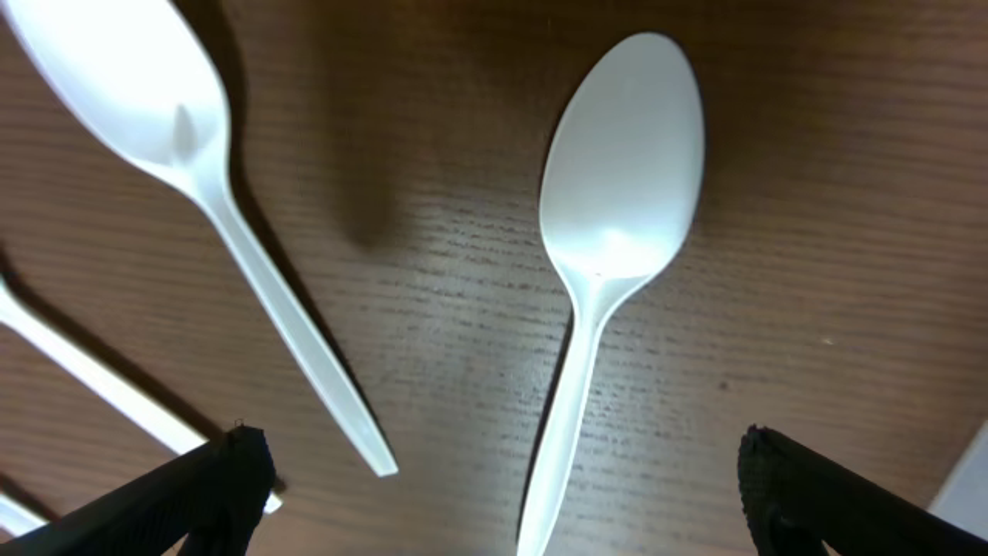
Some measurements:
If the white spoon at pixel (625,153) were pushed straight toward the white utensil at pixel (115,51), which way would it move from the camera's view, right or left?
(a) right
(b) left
b
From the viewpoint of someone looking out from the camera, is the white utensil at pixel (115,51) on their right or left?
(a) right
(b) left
b
